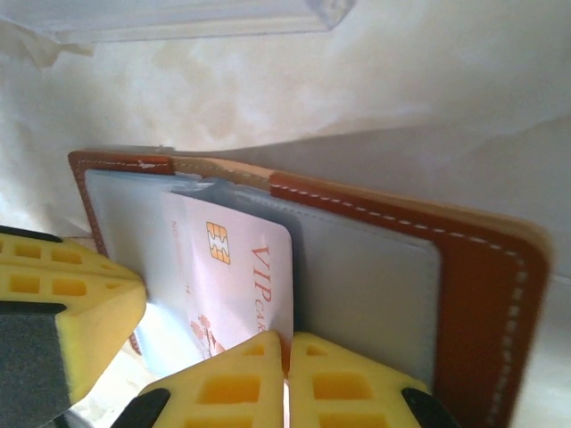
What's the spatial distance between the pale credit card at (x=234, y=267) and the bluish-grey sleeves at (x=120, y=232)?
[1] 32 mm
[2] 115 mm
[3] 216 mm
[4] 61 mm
[4] 61 mm
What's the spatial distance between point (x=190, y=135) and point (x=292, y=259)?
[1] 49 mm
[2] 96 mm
[1] 49 mm
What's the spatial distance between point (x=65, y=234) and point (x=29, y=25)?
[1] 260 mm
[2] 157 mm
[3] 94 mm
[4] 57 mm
[3] 94 mm
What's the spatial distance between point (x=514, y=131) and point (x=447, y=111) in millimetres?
13 mm
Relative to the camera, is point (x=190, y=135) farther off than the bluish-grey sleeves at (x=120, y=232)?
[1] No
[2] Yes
[1] No
